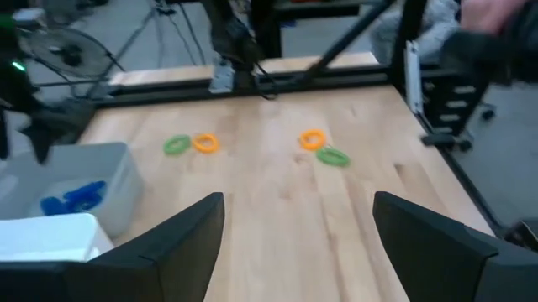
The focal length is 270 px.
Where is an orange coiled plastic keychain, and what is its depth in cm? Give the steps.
Pixel: (206, 137)
Edge pixels: (192, 143), (218, 143)
Size in pixels = 218 - 192 = 26 px
Physical size ≈ 5.1 cm
Distance = focal length × physical size / size in pixels = 270 × 5.1 / 26 = 53.0 cm
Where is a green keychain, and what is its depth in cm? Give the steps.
Pixel: (178, 143)
Edge pixels: (164, 145), (190, 145)
Size in pixels = 190 - 164 = 26 px
Physical size ≈ 5.4 cm
Distance = focal length × physical size / size in pixels = 270 × 5.4 / 26 = 56.1 cm
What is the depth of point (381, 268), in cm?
35.3
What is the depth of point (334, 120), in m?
0.570
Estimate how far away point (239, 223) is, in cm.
41.3
